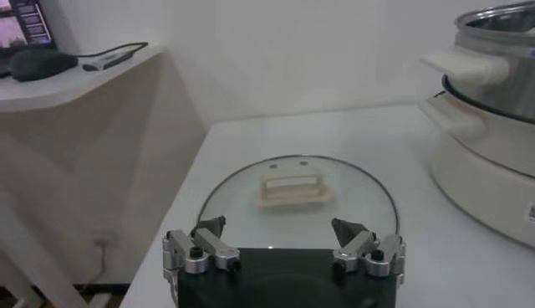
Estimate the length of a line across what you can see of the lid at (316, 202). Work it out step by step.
True size ≈ 28.3 cm
Endpoints: (206, 202), (393, 202)
Apparent size = 393 - 206 = 187 px
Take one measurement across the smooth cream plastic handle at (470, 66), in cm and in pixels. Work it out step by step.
True size ≈ 8.6 cm
Endpoints: (423, 55), (507, 75)
Apparent size = sqrt((507 - 423)^2 + (75 - 55)^2) = 86 px
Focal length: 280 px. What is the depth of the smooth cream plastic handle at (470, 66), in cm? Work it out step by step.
Distance from the camera = focal length * true size / apparent size = 280 * 8.6 / 86 = 28.0 cm
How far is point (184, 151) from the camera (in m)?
0.777
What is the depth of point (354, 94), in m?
0.656
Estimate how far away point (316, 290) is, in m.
0.128
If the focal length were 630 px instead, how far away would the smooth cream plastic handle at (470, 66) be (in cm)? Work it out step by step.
Distance from the camera = focal length * true size / apparent size = 630 * 8.6 / 86 = 63.0 cm
